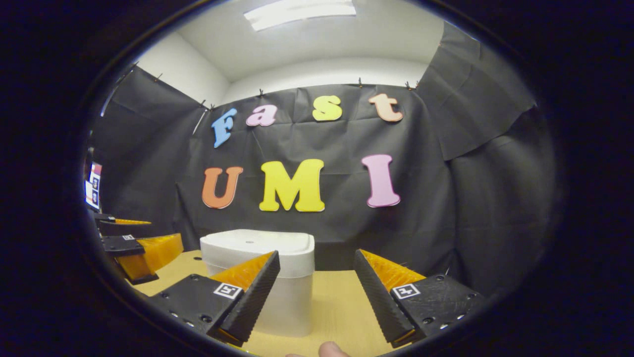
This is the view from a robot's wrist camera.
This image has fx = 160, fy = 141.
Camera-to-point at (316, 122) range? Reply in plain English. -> It's 0.916 meters away.
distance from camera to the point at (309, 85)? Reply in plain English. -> I'd estimate 1.049 meters.
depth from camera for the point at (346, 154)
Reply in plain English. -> About 0.835 meters from the camera.
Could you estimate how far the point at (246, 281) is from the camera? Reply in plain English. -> Approximately 0.084 meters.
